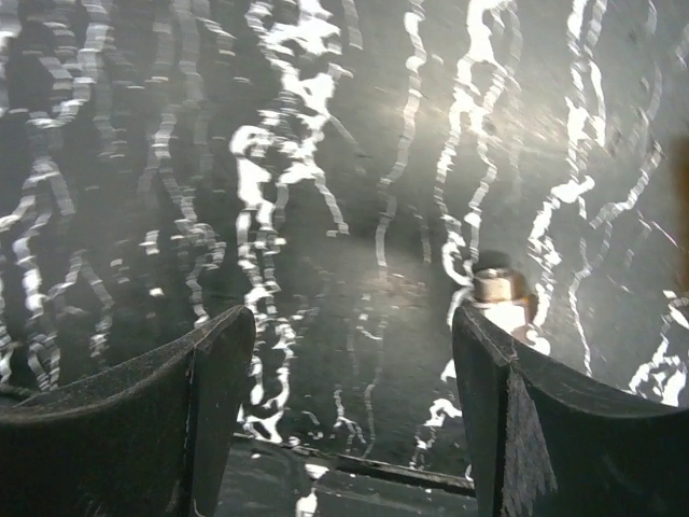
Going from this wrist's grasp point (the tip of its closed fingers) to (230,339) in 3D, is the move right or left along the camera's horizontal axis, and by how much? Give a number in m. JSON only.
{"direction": "left", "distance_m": 0.033}

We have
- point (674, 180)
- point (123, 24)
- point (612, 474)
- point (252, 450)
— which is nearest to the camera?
point (612, 474)

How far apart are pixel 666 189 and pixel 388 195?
0.528ft

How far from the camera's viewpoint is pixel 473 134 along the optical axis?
10.67 inches

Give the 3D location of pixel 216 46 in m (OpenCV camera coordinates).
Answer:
(-0.078, -0.130, 0.293)

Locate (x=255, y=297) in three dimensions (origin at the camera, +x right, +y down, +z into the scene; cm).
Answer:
(-5.9, 2.6, 31.7)

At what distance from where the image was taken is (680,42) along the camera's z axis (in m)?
0.241

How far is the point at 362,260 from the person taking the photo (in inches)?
11.73

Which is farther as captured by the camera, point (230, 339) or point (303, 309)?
point (303, 309)

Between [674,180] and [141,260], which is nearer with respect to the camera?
[674,180]

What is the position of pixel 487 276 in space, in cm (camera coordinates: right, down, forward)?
(8.2, 1.0, 26.4)

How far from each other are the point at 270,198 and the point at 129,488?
0.781 ft

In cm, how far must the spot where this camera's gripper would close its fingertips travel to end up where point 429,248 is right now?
15.0

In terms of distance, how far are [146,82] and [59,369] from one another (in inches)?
8.69

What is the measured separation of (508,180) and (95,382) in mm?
242

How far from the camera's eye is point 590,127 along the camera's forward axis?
257 mm

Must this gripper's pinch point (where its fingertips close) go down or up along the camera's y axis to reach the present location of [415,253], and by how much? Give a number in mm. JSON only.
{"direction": "up", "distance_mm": 22}

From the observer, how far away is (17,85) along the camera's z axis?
32.4 centimetres

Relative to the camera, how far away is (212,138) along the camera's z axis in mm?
304

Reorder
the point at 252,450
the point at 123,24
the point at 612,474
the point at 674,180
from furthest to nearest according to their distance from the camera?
the point at 252,450, the point at 123,24, the point at 674,180, the point at 612,474

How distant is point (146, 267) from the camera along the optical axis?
0.329 meters

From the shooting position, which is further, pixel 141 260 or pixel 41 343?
pixel 41 343

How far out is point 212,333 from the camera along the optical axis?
119mm

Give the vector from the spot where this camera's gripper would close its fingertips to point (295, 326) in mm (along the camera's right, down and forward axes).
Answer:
(-34, 27, 166)

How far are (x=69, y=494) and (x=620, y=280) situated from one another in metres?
0.288

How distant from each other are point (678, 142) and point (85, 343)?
410mm

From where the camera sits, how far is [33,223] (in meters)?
0.341
